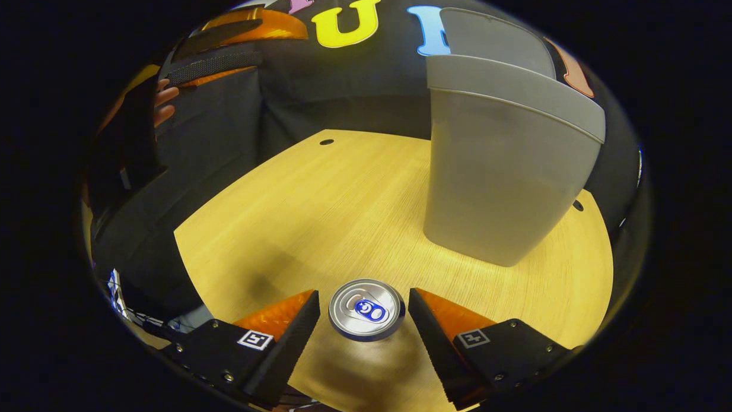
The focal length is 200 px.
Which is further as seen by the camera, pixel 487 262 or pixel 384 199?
pixel 384 199

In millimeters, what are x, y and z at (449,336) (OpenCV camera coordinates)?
(45, 78, 69)

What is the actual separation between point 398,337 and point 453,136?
260 millimetres

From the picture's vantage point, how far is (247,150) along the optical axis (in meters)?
0.81

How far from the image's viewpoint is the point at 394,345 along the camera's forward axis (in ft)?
0.53

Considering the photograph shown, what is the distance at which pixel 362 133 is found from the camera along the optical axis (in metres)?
0.66

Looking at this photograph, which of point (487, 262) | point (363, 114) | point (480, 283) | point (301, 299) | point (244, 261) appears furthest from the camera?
point (363, 114)

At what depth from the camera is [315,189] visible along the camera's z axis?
1.358 feet

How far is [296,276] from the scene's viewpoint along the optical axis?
0.832ft

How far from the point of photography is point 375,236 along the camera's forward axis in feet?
0.98

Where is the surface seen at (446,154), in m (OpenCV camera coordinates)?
(0.085, -0.063, 0.180)

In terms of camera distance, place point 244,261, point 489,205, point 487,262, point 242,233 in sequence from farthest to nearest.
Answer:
1. point 242,233
2. point 244,261
3. point 487,262
4. point 489,205

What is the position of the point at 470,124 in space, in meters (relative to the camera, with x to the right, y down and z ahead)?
(0.096, -0.086, 0.139)

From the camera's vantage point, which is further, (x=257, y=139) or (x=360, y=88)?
(x=257, y=139)

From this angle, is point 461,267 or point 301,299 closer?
point 301,299

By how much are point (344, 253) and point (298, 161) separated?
0.39 m

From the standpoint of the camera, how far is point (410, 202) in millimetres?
353

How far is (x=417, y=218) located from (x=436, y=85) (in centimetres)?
24.2

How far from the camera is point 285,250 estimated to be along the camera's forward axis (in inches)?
11.48

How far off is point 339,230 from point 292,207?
130 millimetres

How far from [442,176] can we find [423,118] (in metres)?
0.46

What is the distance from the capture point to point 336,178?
437mm

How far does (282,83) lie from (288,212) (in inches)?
29.57
